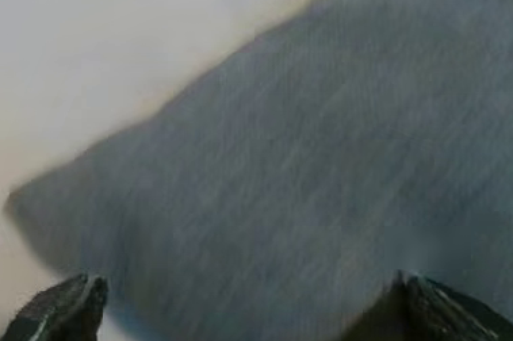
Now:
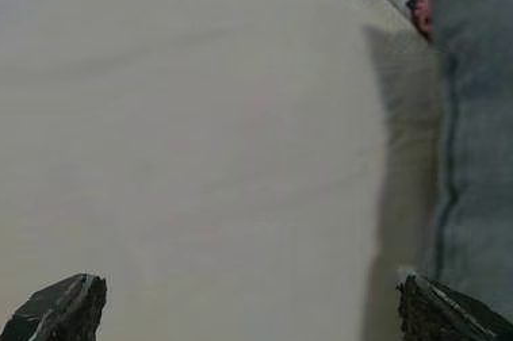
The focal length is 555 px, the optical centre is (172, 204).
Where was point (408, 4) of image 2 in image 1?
out of view
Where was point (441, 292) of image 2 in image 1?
on the gripper
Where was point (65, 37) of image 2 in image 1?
out of view
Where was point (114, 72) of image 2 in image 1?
out of view
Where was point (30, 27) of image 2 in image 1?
out of view
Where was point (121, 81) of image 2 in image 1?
out of view
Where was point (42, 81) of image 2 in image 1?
out of view
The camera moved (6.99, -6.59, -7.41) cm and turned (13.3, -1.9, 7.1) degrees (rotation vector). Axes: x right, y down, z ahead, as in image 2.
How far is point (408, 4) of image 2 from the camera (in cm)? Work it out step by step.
Same point in image 1: out of view, so can't triangulate
Depth ≈ 45.3 cm
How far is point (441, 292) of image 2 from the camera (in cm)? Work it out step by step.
Same point in image 1: it moves with the camera, so can't triangulate
Depth ≈ 9.7 cm
